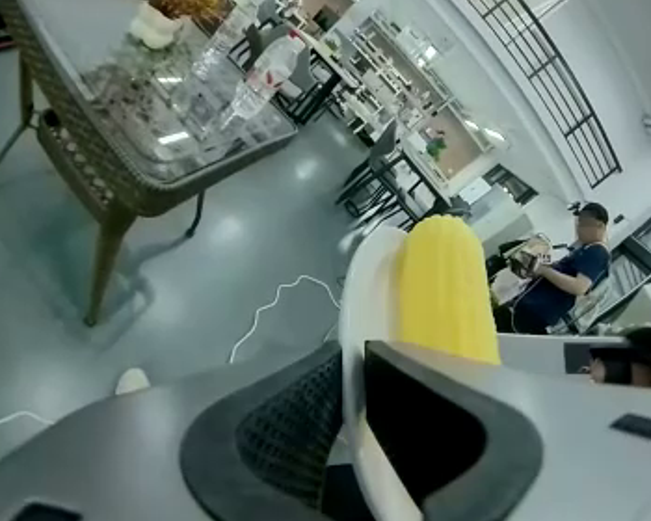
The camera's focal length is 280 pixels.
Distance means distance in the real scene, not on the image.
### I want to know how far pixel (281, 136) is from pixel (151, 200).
Around 18.1 inches.

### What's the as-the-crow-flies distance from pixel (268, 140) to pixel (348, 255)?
My estimate is 55.3 inches.

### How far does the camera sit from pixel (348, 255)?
The depth is 78.5 inches.

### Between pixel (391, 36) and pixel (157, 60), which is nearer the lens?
Pixel (157, 60) is in front.

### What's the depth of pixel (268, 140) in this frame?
It's about 25.7 inches away.

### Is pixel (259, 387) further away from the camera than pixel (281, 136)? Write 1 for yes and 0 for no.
0

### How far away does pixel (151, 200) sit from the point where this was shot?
13.8 inches from the camera.

